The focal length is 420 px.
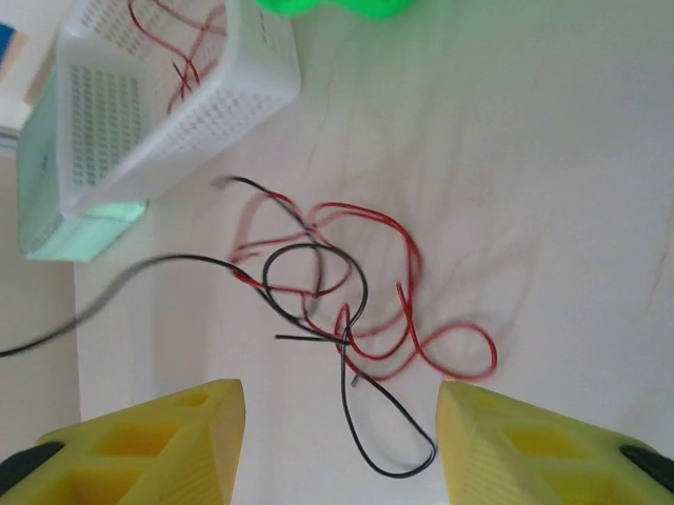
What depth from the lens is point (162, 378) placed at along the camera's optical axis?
509 mm

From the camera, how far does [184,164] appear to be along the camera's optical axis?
1.400 ft

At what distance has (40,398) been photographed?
69.2 centimetres

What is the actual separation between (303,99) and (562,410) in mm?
309

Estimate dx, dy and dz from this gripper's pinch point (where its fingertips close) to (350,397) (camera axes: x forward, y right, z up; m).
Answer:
(0.226, 0.010, -0.079)

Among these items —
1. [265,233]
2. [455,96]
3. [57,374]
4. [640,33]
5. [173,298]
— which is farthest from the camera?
[57,374]

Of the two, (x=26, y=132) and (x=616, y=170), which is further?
(x=26, y=132)

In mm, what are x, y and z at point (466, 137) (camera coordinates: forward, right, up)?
(270, 86, 76)

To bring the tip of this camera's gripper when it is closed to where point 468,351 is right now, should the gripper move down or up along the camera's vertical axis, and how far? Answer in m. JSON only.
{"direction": "down", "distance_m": 0.029}

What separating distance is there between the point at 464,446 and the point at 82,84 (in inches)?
24.03

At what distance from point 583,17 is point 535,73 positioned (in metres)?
0.04

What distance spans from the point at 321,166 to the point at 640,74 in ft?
0.73

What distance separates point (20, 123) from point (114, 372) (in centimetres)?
51.1

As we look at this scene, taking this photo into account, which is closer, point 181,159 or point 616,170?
point 616,170

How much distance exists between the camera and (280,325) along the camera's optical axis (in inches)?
14.80

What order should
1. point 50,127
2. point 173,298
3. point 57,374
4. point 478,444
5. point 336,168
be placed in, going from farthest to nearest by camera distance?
point 57,374 → point 50,127 → point 173,298 → point 336,168 → point 478,444

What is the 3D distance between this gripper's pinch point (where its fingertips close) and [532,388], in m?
0.19

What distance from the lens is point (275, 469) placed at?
37.0 cm

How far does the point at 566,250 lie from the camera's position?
22.9 cm

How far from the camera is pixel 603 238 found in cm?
21.7

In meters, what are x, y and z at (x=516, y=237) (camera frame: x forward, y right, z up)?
(0.246, 0.108, 0.009)

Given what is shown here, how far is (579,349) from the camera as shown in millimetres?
221

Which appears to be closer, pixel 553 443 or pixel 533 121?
pixel 553 443

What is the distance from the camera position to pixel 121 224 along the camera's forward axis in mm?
573

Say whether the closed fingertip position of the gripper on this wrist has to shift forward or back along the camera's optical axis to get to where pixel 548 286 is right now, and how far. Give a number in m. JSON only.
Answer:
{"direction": "forward", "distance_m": 0.140}

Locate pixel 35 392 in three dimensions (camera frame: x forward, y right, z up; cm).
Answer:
(69.0, -50.5, -23.7)

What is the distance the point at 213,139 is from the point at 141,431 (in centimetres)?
35.4
